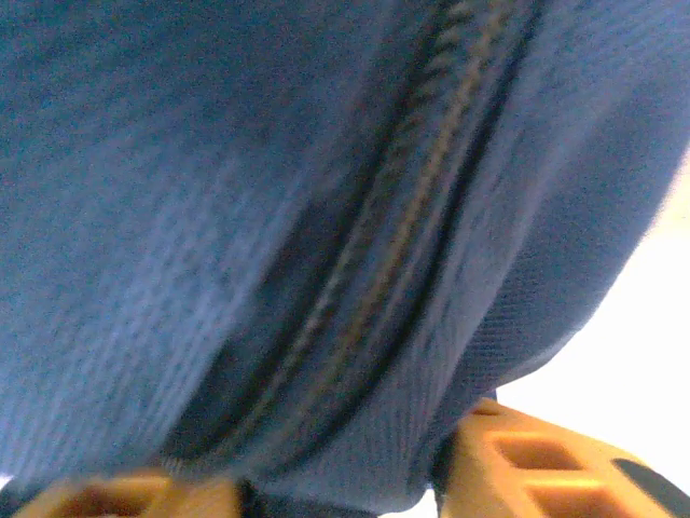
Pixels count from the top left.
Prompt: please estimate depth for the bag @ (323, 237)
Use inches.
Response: about 1.8 in

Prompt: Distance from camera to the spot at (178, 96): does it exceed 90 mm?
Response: no

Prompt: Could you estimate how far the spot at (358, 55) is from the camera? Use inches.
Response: about 1.6 in

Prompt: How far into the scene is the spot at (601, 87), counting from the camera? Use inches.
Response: about 1.9 in

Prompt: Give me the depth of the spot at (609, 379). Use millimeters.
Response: about 140 mm

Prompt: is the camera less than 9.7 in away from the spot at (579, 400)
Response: yes

